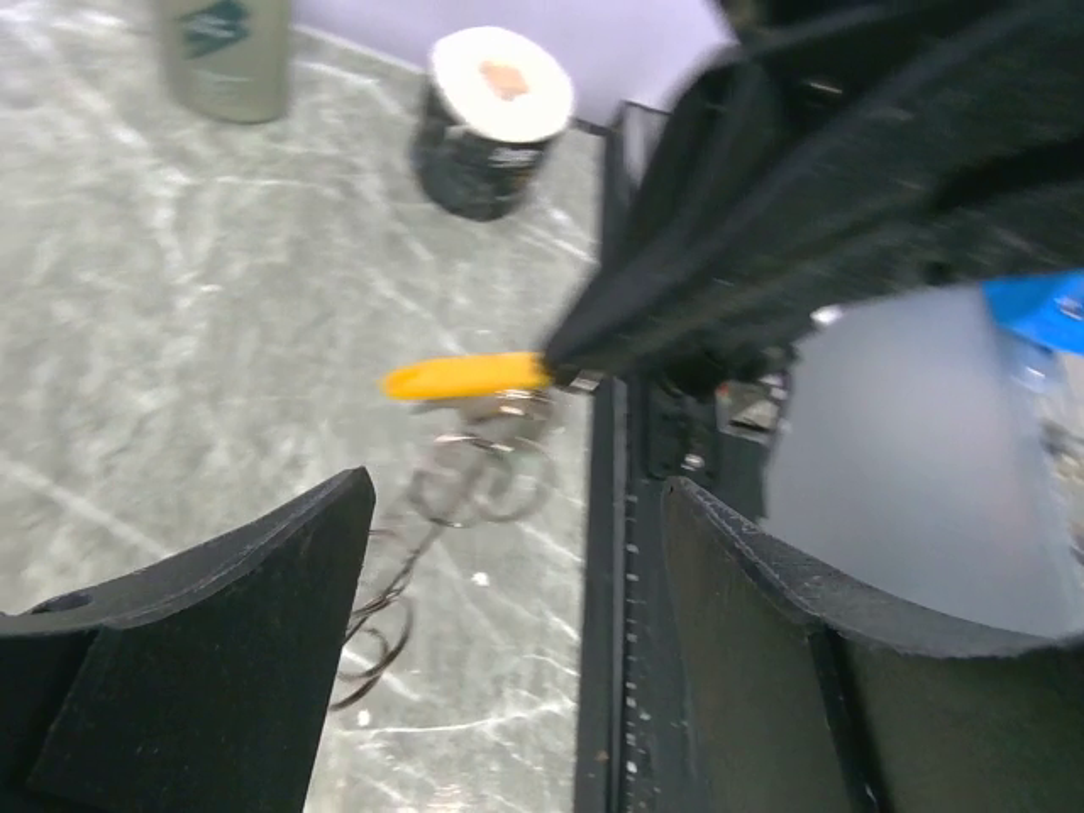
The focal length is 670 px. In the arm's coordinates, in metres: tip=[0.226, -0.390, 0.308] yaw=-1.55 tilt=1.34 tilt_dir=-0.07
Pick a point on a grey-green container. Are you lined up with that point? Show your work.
Grey-green container: at (224, 55)
Spot straight below the gripper: (362, 635)
Offset right in the picture ≈ -0.143 m
Offset up in the picture ≈ 0.349 m
Picture right, in the arm's axes = (cos(yaw), sin(yaw)) = (cos(-1.55), sin(-1.55)) = (0.021, -1.000)
Picture up, in the arm's axes = (-sin(yaw), cos(yaw)) = (1.000, 0.021)
Move = offset right × picture right + offset up × picture up = -0.143 × (0.021, -1.000) + 0.349 × (1.000, 0.021) = (0.346, 0.150) m
Goal = tip + move = (0.226, -0.390) + (0.346, 0.150) = (0.572, -0.240) m
Distance to move = √(0.346² + 0.150²) = 0.377 m
Lined up (within 0.02 m)? 0.377 ≥ 0.02, so no
